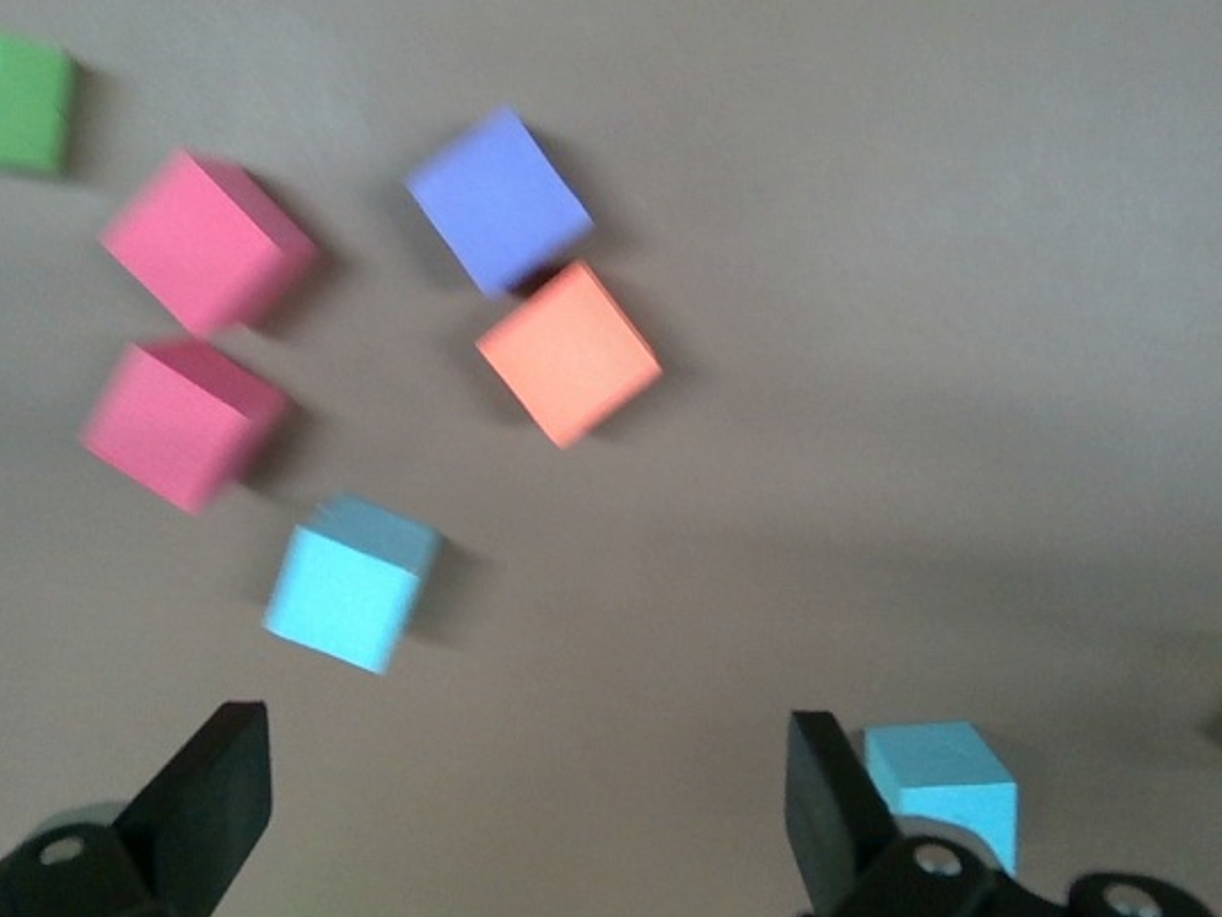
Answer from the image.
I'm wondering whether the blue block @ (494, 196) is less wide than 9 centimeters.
yep
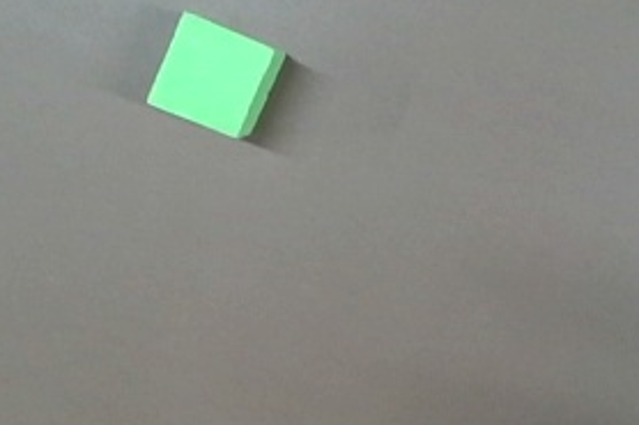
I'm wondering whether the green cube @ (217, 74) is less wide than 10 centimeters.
yep
